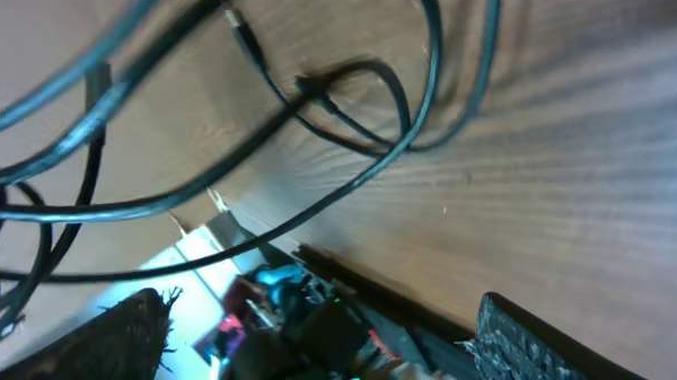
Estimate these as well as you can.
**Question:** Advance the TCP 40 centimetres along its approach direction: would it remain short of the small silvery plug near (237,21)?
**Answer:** no

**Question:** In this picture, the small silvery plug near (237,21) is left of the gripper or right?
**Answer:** left

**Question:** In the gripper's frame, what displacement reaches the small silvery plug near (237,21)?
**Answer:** 6.6 centimetres left, 6.3 centimetres up, 21.2 centimetres forward

